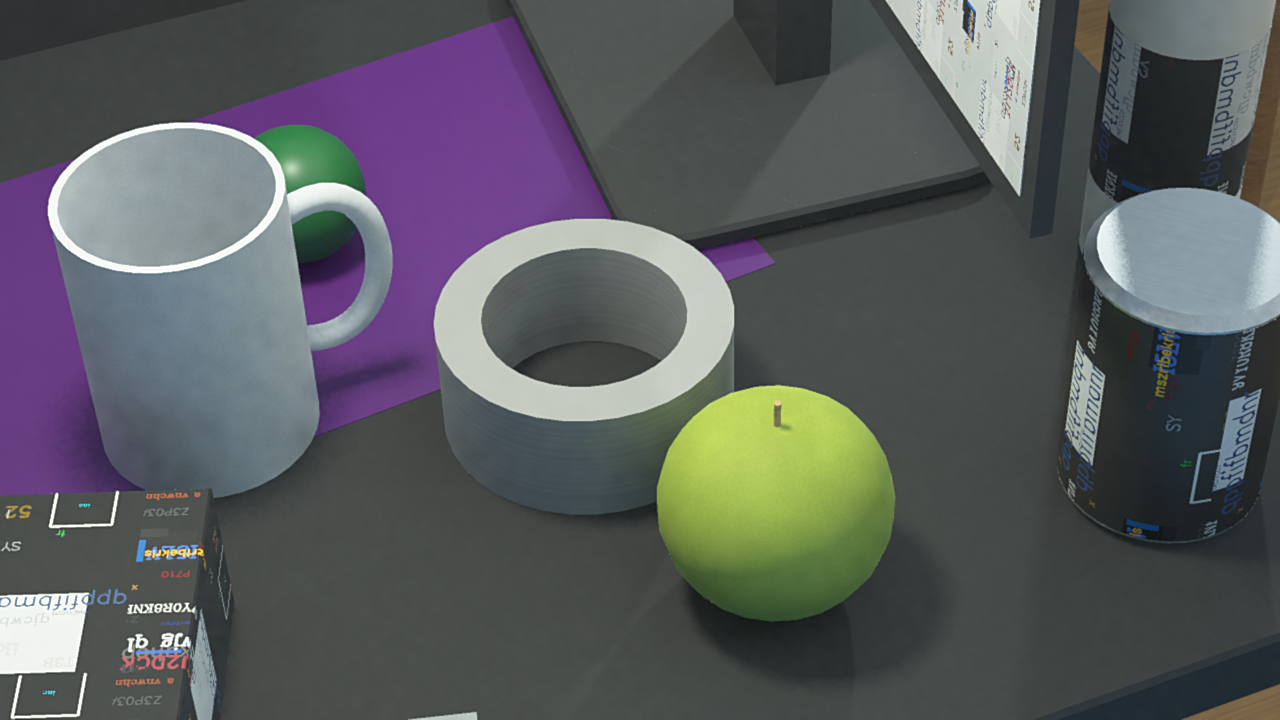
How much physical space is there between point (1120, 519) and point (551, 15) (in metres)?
0.378

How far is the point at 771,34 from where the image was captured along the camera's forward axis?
3.524ft

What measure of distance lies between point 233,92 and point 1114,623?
46.6cm

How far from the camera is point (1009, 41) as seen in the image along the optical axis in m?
0.792

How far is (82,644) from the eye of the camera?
80.0cm

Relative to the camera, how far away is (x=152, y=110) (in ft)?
3.608

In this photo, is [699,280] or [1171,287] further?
[699,280]

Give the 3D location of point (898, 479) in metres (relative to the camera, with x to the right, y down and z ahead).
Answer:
(0.095, 0.044, 0.927)

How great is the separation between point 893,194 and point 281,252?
27.7 centimetres

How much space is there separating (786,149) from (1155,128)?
17.2 centimetres

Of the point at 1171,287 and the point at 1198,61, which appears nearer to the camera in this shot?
the point at 1171,287

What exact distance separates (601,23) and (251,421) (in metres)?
0.300

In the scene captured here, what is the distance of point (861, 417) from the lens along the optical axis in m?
0.951

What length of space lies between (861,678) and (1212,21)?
27.0 centimetres

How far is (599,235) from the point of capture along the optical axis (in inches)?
37.69

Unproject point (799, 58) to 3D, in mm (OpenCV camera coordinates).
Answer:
(68, -129, 1080)

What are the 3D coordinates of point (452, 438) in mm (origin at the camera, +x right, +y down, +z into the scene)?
(-70, 29, 936)

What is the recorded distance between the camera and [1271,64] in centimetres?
230.4

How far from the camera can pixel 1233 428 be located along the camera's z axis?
860 millimetres

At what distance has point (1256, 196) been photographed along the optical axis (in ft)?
7.916

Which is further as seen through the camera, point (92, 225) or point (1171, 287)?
point (92, 225)
